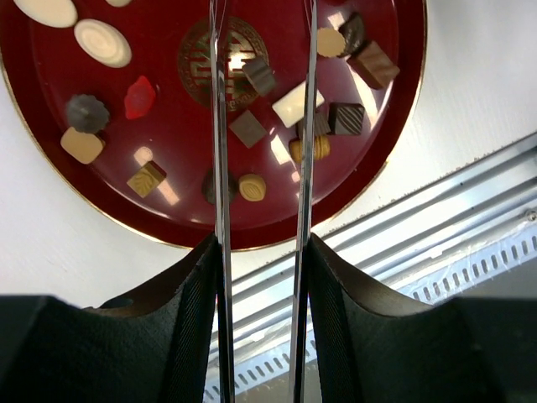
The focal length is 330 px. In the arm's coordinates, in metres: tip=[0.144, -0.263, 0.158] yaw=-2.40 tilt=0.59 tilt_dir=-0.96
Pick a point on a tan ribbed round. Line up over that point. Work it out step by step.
Tan ribbed round: pixel (252, 186)
Where the gripper would land: (250, 179)
Offset right in the image ~ 0.002 m
Offset up in the image ~ -0.006 m
Image right, in the arm's axes = (cos(yaw), sin(yaw)) = (cos(-2.40), sin(-2.40)) = (-0.737, -0.675)
Image up, in the arm's axes = (-sin(yaw), cos(yaw)) = (0.675, -0.737)
Move = offset right * image right + offset up * image up = 0.002 * (-0.737, -0.675) + (-0.006) * (0.675, -0.737) = (-0.006, 0.003) m
New position = tip + move = (0.144, -0.263) + (-0.006, 0.003) = (0.138, -0.260) m
Distance to move = sqrt((-0.006)**2 + 0.003**2) = 0.007 m
Already lined up (within 0.02 m)? 0.007 < 0.02, so yes
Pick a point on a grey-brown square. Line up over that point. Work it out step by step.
Grey-brown square: pixel (248, 128)
Where the gripper would land: (250, 179)
Offset right in the image ~ 0.000 m
Offset up in the image ~ 0.042 m
Image right, in the arm's axes = (cos(yaw), sin(yaw)) = (cos(-2.40), sin(-2.40)) = (-0.737, -0.675)
Image up, in the arm's axes = (-sin(yaw), cos(yaw)) = (0.675, -0.737)
Move = offset right * image right + offset up * image up = 0.000 * (-0.737, -0.675) + 0.042 * (0.675, -0.737) = (0.028, -0.031) m
New position = tip + move = (0.144, -0.263) + (0.028, -0.031) = (0.172, -0.294) m
Distance to move = sqrt(0.028**2 + (-0.031)**2) = 0.042 m
Already lined up (within 0.02 m)? 0.042 >= 0.02, so no
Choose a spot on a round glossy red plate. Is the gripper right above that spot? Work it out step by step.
Round glossy red plate: pixel (180, 138)
Where the gripper would land: (250, 179)
Offset right in the image ~ -0.055 m
Offset up in the image ~ 0.033 m
Image right, in the arm's axes = (cos(yaw), sin(yaw)) = (cos(-2.40), sin(-2.40)) = (-0.737, -0.675)
Image up, in the arm's axes = (-sin(yaw), cos(yaw)) = (0.675, -0.737)
Move = offset right * image right + offset up * image up = -0.055 * (-0.737, -0.675) + 0.033 * (0.675, -0.737) = (0.063, 0.013) m
New position = tip + move = (0.144, -0.263) + (0.063, 0.013) = (0.207, -0.250) m
Distance to move = sqrt(0.063**2 + 0.013**2) = 0.064 m
Lined up (within 0.02 m)? 0.064 >= 0.02, so no
